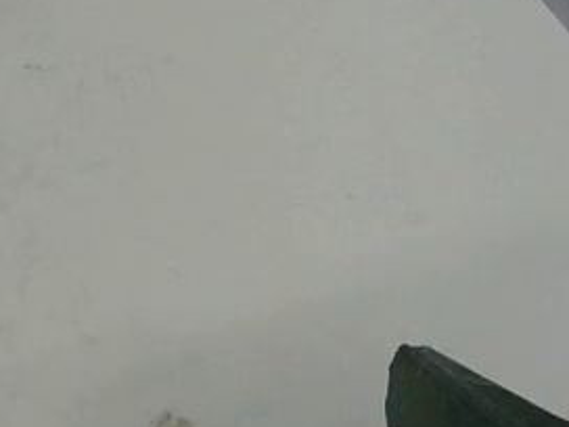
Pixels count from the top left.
Need depth of pixel x=231, y=201 from the camera. In cm, please. -> 28.4 centimeters.
Need depth of pixel x=488, y=363 from the camera. In cm, please. -> 25.9 centimeters.
Need depth of pixel x=55, y=377 from the camera. In cm, please. -> 24.4 centimeters.
Need depth of pixel x=266, y=323 from the camera. In cm, please. -> 26.0 centimeters.
